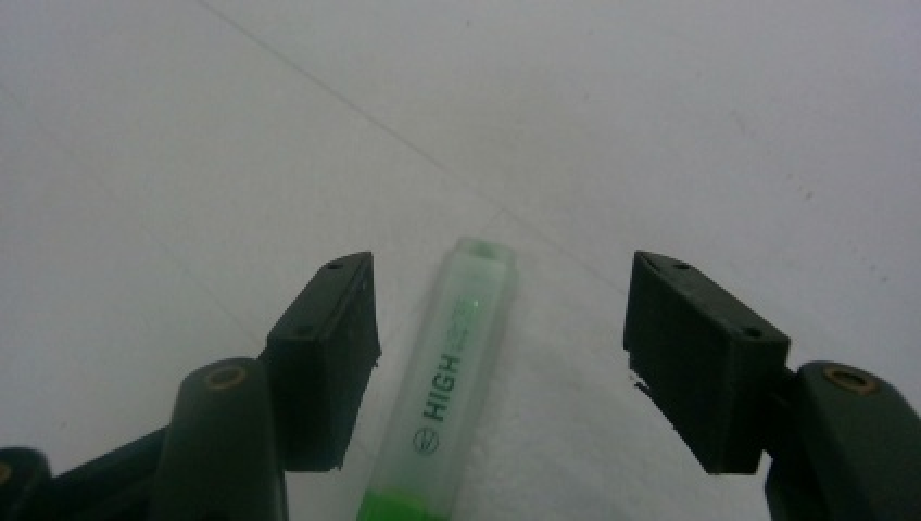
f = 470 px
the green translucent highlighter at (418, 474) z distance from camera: 13cm
